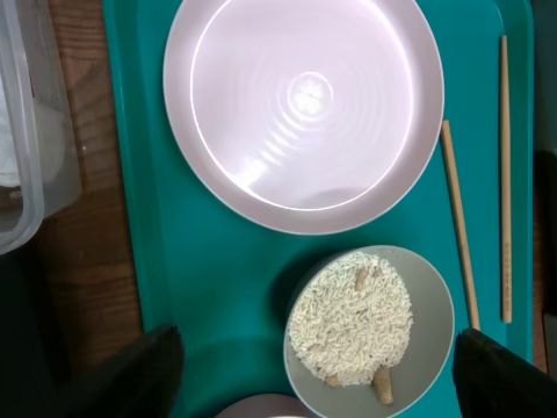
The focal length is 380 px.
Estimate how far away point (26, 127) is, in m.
0.138
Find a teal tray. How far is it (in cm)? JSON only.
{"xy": [219, 266], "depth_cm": 25.6}
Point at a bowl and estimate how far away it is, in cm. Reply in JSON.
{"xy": [348, 401], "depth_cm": 26.0}
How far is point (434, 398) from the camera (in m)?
0.319
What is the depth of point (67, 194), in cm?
21.1
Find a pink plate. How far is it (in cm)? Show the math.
Position in the image: (304, 77)
Opposite edges: (168, 117), (441, 117)
Apparent span = 441 - 168 = 273 px
Real span ≈ 18.4 cm
Depth = focal length × real span / apparent span = 380 × 18.4 / 273 = 25.6 cm
